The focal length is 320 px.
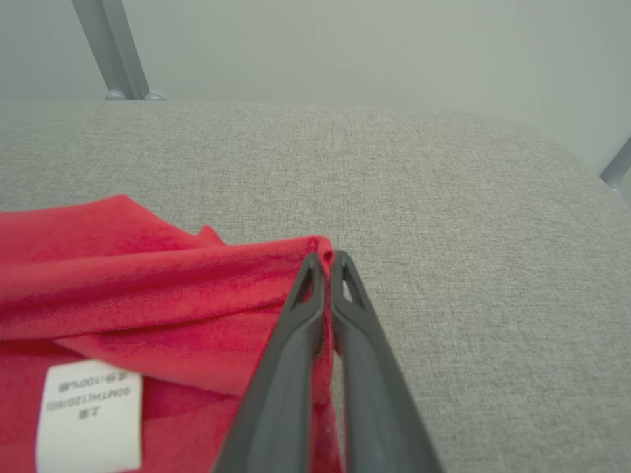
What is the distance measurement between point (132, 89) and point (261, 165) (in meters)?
0.49

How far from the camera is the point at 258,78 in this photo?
1.772 feet

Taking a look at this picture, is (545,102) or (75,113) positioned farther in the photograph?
(545,102)

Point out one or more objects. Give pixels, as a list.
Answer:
- label (89,416)

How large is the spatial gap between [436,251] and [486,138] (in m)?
0.15

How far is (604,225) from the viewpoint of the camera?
0.21 meters

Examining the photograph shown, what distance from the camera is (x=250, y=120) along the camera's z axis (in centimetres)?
25.2

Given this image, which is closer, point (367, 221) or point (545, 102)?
point (367, 221)

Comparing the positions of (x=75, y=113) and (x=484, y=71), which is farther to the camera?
(x=484, y=71)

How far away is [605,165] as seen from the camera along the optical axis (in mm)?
681

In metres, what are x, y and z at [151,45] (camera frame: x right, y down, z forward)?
(-0.257, -0.300, 0.500)

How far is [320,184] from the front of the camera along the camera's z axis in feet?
0.66

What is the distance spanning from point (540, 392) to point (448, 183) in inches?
5.11

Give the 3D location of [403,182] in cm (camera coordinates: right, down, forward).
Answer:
(5.6, -3.4, 20.9)

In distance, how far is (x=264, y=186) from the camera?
19.4cm

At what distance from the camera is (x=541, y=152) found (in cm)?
26.5

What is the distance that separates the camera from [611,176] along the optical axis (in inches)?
27.39

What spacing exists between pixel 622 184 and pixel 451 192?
77.8 cm
